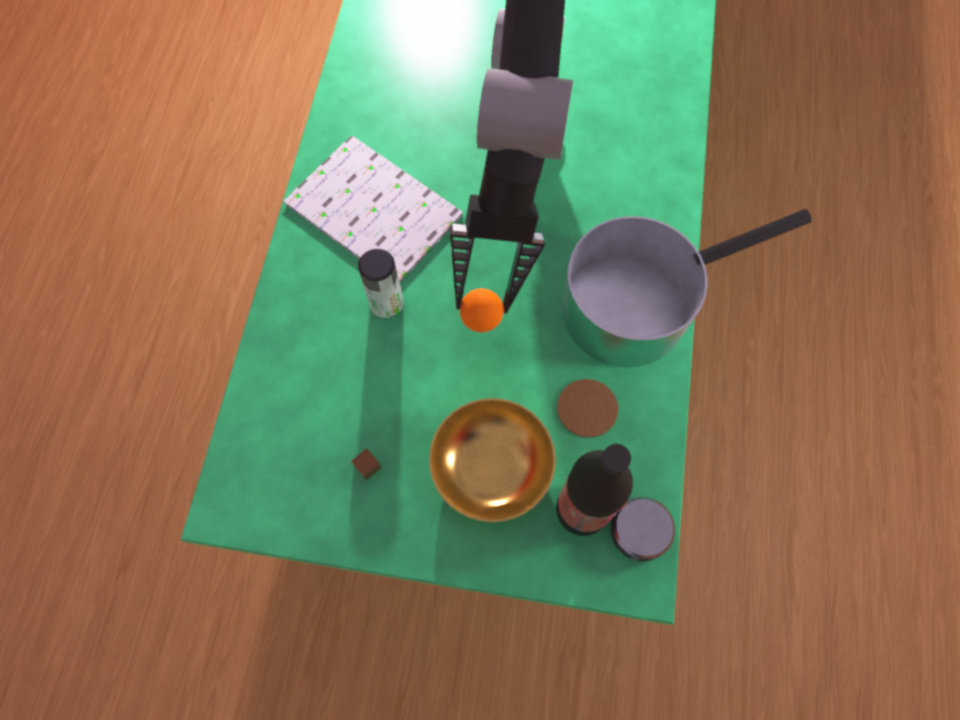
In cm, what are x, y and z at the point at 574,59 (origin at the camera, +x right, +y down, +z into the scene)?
(17.2, -54.6, 139.2)

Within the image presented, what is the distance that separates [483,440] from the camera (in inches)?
44.36

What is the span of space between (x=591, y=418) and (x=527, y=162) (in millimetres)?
417

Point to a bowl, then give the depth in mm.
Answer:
(492, 460), 1116 mm

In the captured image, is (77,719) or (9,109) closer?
(77,719)

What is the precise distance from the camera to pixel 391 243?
4.069 feet

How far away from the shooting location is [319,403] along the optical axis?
1.153 meters

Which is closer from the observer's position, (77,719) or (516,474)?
(516,474)

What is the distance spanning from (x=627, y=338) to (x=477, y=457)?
276mm

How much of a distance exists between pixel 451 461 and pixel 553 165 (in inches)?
21.47

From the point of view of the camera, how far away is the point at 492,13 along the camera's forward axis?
4.697ft

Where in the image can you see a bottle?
[595, 490]

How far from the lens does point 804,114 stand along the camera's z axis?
84.88 inches

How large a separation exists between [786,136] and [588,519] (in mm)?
1598

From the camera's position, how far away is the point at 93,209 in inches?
80.60

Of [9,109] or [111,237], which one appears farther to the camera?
[9,109]

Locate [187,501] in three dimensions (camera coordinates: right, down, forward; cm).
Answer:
(-67.3, 32.5, 176.1)

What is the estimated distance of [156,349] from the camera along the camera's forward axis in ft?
6.232

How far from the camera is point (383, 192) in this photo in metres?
1.276
